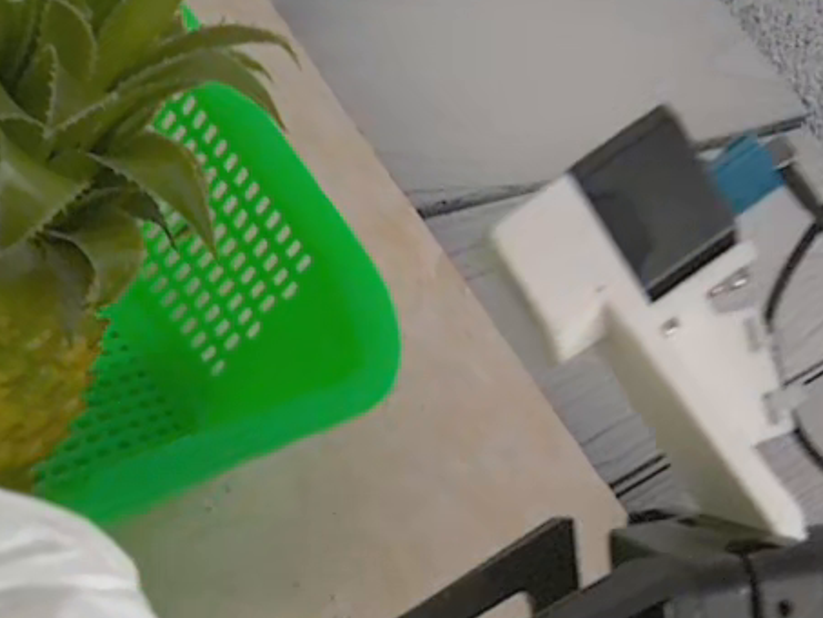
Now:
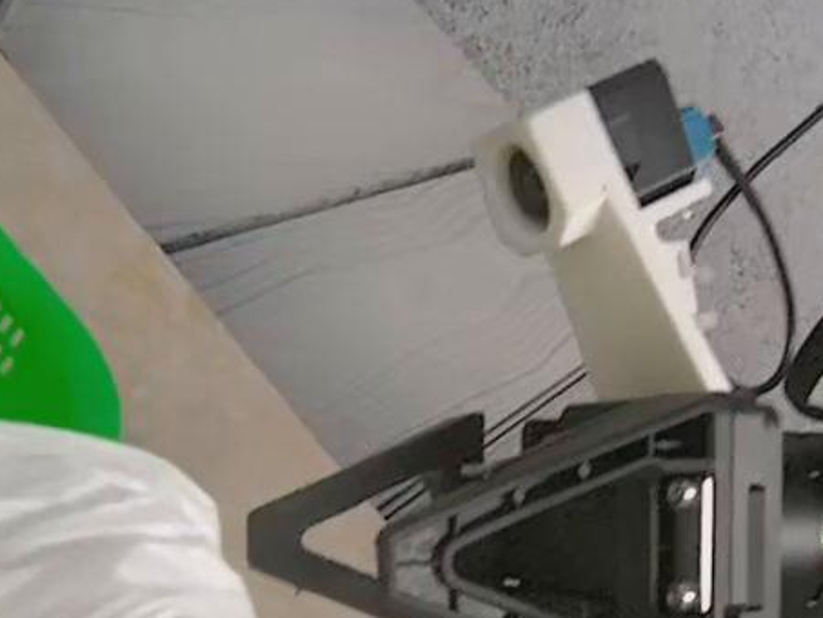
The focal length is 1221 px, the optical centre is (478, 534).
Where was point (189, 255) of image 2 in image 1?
[443, 220]
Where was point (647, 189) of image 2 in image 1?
moved
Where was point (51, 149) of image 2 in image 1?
[319, 104]
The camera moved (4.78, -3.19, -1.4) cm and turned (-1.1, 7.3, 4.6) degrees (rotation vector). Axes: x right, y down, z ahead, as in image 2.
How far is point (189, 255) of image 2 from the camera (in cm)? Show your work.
Same point in image 1: (443, 220)
Lens distortion: small, but non-square pixels can throw off triangulation
Estimated depth ≈ 83.0 cm
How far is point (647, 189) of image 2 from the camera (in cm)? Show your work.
Same point in image 1: it moved, so can't triangulate
Estimated depth ≈ 30.9 cm
